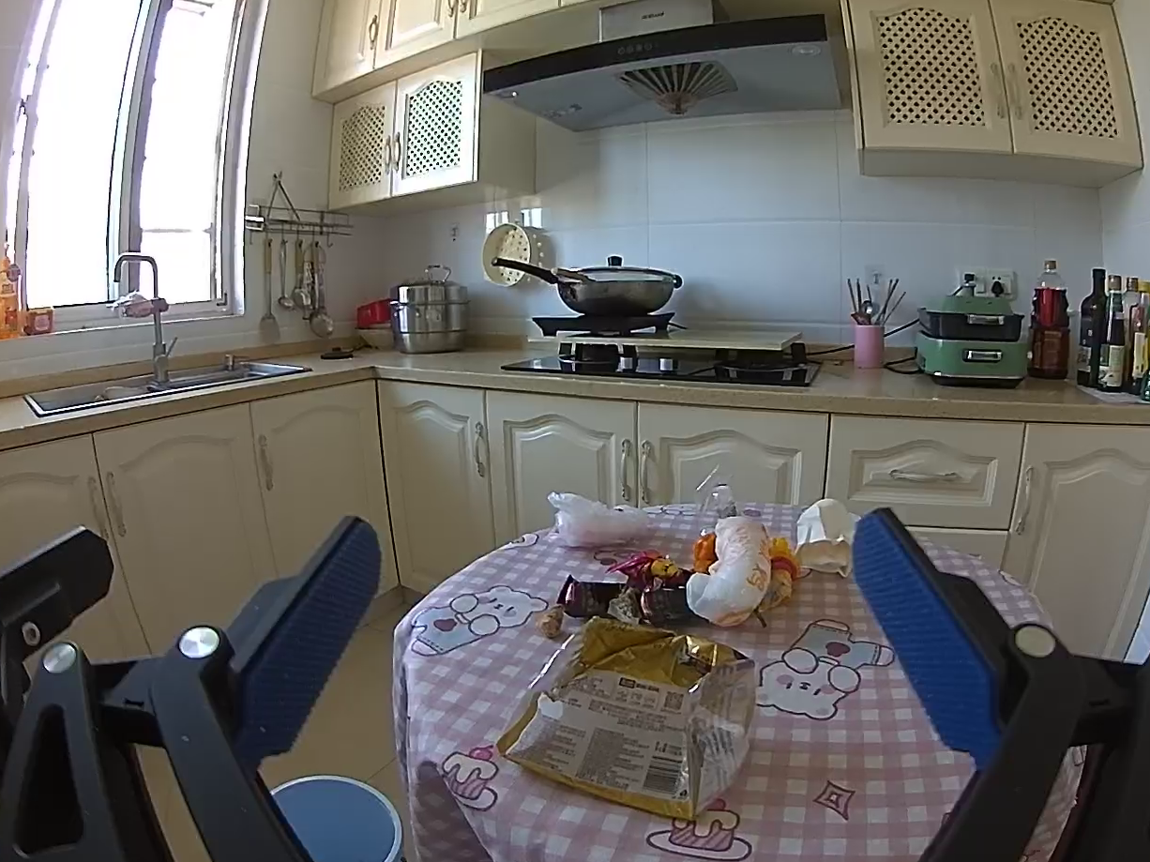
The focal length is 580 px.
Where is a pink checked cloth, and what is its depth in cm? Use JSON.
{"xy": [807, 836], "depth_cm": 22.1}
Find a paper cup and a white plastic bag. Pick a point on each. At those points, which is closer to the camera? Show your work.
Paper cup: at (825, 536), depth ≈ 53.8 cm
White plastic bag: at (596, 521), depth ≈ 61.6 cm
Depths: 53.8 < 61.6
Closer: paper cup
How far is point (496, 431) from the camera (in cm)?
141.3
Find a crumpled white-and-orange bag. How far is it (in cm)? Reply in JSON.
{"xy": [736, 573], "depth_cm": 45.9}
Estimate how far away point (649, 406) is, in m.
1.231
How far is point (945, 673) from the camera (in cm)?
7.3
